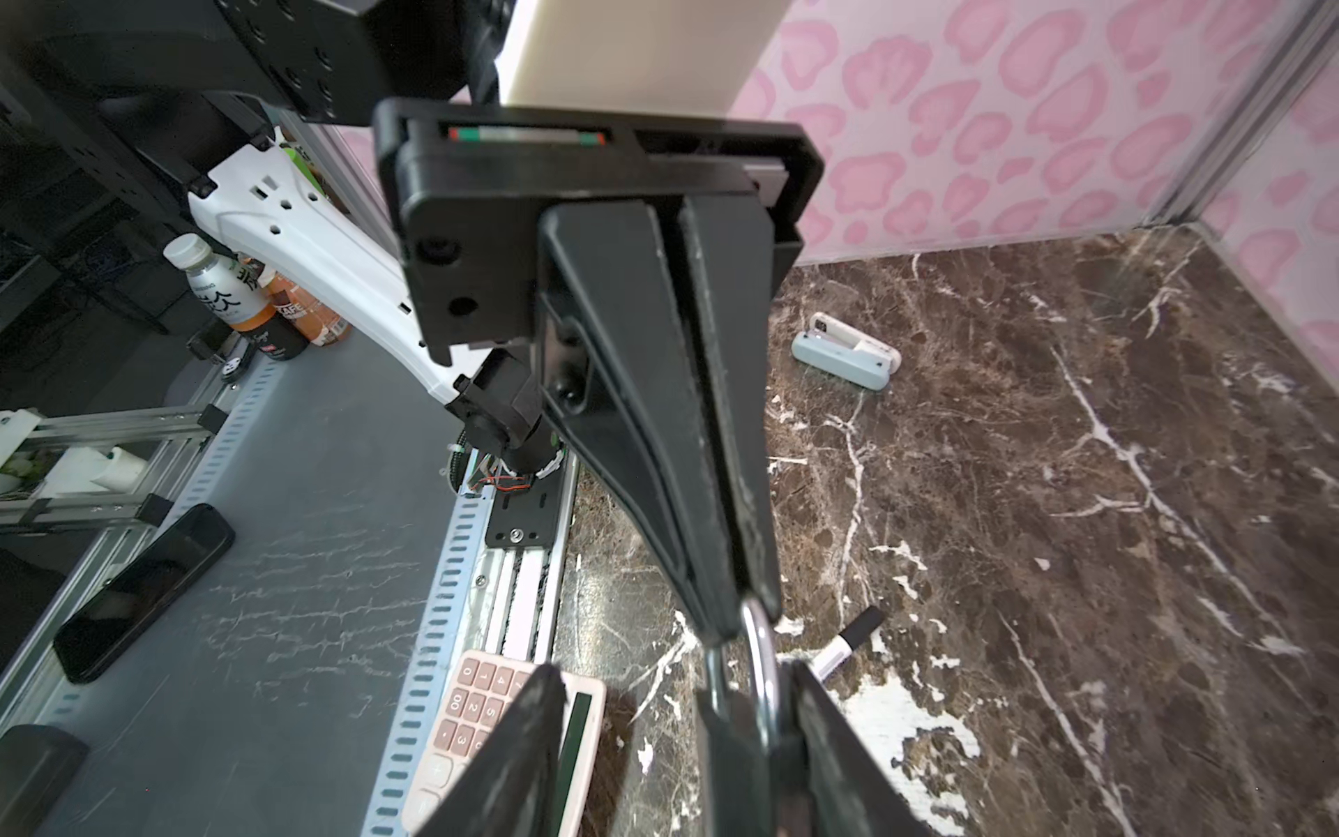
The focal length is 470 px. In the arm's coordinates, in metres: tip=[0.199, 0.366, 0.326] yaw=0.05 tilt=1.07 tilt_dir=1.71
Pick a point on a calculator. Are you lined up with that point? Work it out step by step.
Calculator: pixel (485, 681)
Spot straight below the gripper: (730, 738)
Error right in the image ≈ -0.197 m
Error up in the image ≈ 0.040 m
Image right, in the arm's axes = (cos(yaw), sin(yaw)) = (cos(0.05), sin(0.05)) = (0.999, 0.050)
Image up, in the arm's axes = (-sin(yaw), cos(yaw)) = (-0.050, 0.999)
Move = error right × image right + error up × image up = -0.197 × (0.999, 0.050) + 0.040 × (-0.050, 0.999) = (-0.199, 0.030) m
Goal = tip + move = (0.199, 0.366) + (-0.199, 0.030) = (0.000, 0.396) m
Distance to move = √((-0.199)² + 0.030²) = 0.201 m
Lined up (within 0.02 m)? 0.201 ≥ 0.02, so no
